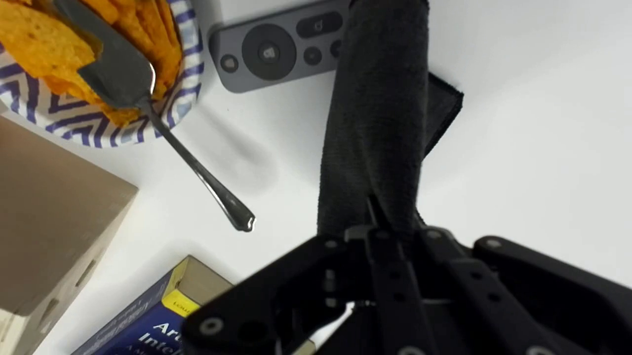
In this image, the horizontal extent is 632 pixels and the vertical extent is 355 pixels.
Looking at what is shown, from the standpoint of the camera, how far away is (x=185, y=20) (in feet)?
0.736

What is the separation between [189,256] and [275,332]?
302mm

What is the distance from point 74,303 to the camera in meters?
0.400

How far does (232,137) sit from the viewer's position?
0.300 m

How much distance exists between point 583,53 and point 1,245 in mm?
414

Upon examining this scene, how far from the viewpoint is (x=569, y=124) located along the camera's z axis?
0.296 metres

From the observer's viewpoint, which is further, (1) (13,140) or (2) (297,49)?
(1) (13,140)

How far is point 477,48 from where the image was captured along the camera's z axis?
26.6 centimetres

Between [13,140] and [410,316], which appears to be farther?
[13,140]

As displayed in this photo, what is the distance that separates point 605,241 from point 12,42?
517 millimetres

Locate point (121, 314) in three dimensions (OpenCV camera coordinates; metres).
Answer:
(-0.215, 0.149, 0.396)

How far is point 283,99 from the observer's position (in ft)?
0.931

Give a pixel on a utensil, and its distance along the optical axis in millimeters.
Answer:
(193, 163), 258 millimeters

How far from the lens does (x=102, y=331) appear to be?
1.336ft

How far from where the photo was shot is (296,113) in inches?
11.41

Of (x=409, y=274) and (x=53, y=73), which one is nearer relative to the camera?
(x=409, y=274)

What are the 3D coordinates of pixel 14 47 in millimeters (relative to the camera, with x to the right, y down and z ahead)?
(-196, -85, 233)

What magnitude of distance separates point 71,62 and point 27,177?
0.309ft

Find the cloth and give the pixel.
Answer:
(375, 113)
